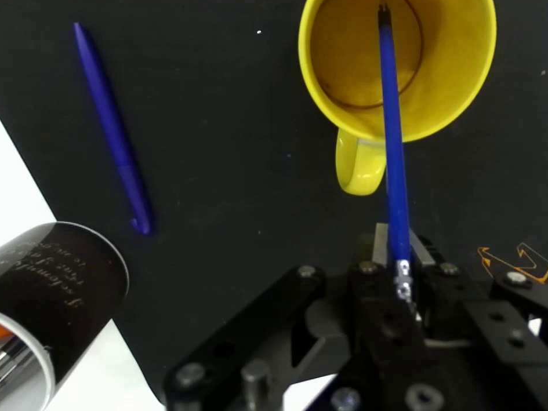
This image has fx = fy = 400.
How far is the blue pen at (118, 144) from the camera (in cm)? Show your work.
Actual size ~ 13.7 cm
Opposite edges: (81, 25), (147, 234)
Size in pixels = sqrt((147 - 81)**2 + (234 - 25)**2) = 219 px
Distance from the camera = focal length * actual size / size in pixels = 400 * 13.7 / 219 = 25.0 cm
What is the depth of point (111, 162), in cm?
27.1
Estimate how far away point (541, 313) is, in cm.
10.8
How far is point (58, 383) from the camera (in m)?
0.219
